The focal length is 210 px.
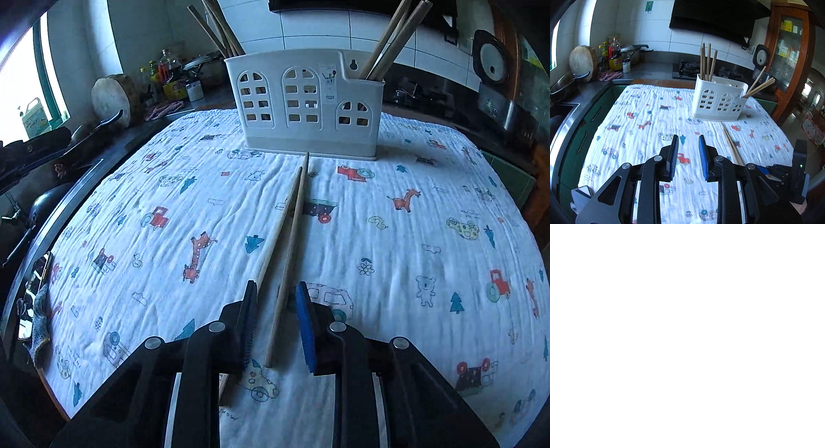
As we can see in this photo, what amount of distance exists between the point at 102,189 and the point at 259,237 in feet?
1.180

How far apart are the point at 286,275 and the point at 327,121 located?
18.9 centimetres

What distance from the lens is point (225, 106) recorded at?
0.522 metres

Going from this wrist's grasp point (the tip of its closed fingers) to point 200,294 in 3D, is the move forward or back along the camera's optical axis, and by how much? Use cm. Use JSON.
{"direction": "forward", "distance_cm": 2.6}

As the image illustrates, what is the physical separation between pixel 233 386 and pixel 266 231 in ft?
0.416

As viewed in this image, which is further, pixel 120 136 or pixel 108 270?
pixel 120 136

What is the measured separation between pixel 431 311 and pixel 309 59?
260mm

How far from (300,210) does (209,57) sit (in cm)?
101.5

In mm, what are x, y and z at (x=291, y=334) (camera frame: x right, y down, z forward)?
(11, 65, 126)

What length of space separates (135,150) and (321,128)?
2.180ft

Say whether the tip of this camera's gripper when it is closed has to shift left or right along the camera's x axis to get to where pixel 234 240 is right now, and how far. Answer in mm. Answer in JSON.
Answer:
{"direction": "left", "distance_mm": 36}

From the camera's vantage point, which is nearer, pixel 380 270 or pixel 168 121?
pixel 380 270

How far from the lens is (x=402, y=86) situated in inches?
24.02

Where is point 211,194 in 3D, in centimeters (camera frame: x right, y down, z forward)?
(-7.2, -4.6, 23.3)

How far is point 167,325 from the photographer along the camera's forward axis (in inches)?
5.51

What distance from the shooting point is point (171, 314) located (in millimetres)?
145

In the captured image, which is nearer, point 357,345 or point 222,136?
point 357,345

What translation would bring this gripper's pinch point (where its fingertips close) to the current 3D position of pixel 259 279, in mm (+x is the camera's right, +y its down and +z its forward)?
(-12, -3, 24)

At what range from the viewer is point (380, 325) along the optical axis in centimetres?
12.1

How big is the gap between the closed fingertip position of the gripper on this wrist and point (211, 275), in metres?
0.063

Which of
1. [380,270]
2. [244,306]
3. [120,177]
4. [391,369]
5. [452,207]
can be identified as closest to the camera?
[391,369]

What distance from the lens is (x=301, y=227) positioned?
0.601 feet

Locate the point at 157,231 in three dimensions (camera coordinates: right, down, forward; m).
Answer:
(-0.128, -0.003, 0.206)

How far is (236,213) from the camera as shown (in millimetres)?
207

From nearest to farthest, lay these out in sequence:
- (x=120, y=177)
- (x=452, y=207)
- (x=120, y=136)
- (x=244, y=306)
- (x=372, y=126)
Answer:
(x=244, y=306) < (x=452, y=207) < (x=372, y=126) < (x=120, y=177) < (x=120, y=136)

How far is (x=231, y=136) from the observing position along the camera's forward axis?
34.3 centimetres

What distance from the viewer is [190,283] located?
0.534ft
